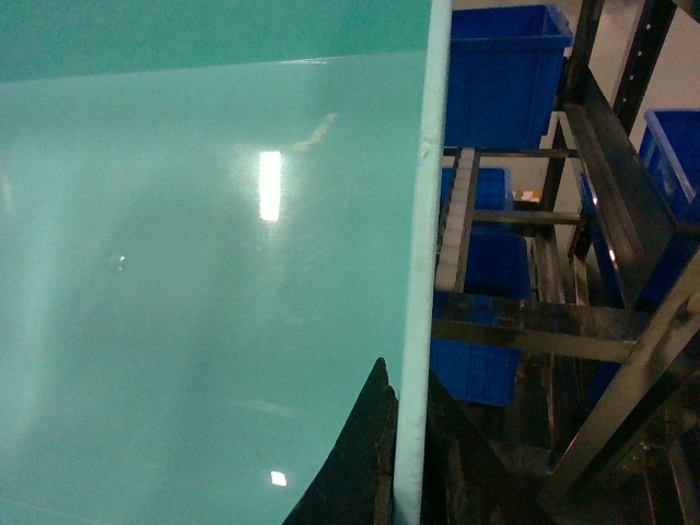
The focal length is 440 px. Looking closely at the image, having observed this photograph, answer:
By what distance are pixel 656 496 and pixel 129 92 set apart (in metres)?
0.838

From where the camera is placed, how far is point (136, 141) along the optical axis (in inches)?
8.61

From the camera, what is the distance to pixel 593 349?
442mm

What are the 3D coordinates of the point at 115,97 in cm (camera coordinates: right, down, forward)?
(-12.4, -8.9, 22.4)

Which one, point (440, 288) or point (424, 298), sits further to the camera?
point (440, 288)

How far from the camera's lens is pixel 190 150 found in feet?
0.688

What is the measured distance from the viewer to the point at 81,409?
20.3 centimetres

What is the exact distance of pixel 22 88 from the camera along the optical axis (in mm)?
237

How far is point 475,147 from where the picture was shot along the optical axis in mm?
837

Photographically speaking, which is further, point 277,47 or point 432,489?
point 277,47

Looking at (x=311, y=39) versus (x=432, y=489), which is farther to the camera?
(x=311, y=39)

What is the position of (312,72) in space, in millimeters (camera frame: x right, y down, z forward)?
(-21, -90, 198)

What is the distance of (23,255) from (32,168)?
4.7cm

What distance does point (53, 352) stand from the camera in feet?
0.698

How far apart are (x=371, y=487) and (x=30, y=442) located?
210 millimetres

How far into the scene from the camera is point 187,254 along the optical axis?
20.4 centimetres

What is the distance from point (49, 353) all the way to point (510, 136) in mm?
794
